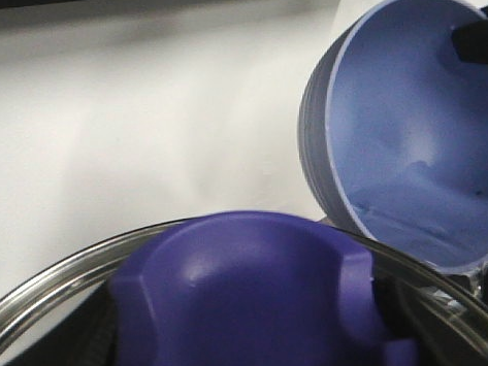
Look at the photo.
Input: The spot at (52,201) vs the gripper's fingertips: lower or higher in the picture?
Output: higher
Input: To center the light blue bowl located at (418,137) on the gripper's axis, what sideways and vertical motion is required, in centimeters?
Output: 11.1 to the right, 2.9 down
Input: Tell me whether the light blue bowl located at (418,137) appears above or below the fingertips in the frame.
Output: above
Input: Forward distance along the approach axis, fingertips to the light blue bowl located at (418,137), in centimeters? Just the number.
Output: 22.2
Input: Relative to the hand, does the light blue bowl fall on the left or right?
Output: right
